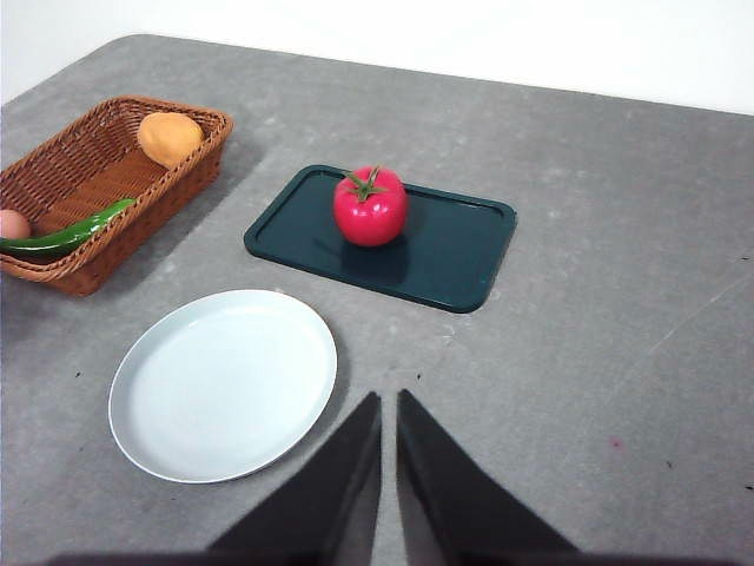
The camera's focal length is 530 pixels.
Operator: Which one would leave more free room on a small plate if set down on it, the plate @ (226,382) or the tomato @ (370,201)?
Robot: the tomato
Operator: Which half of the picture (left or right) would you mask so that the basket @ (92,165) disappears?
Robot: left
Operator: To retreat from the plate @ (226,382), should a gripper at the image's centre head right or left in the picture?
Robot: right
